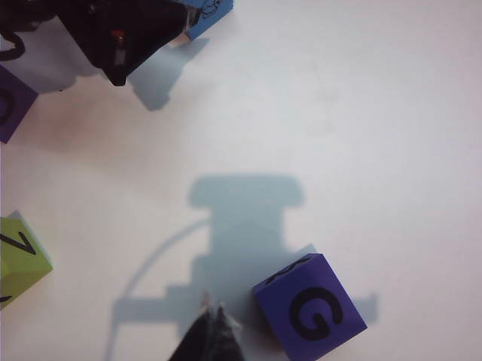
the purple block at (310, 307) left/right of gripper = right
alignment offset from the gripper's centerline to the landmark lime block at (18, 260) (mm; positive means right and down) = (-149, 89)
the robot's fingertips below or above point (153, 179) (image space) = below
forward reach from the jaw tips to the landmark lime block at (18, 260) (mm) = 106
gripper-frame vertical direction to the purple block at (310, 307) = down
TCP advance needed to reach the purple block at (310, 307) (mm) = 77
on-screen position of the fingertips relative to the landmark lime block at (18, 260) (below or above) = below
